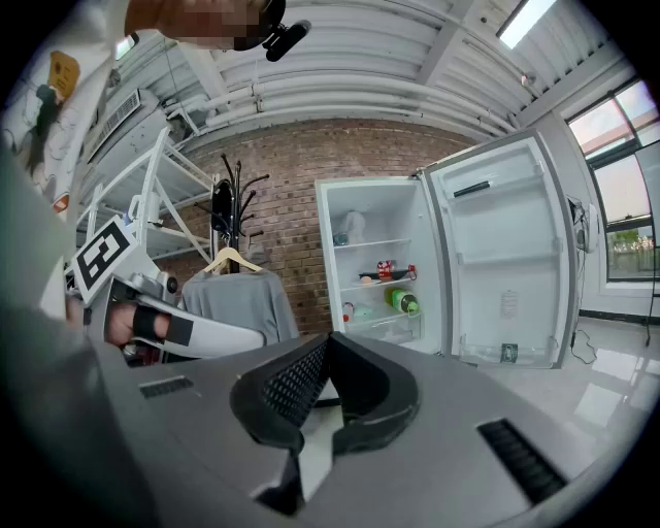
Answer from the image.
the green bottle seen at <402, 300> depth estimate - 0.706 metres
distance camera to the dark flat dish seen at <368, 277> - 0.740 metres
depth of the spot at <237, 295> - 0.605 metres
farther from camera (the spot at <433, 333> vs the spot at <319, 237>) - the spot at <319, 237>
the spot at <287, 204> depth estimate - 1.134 metres
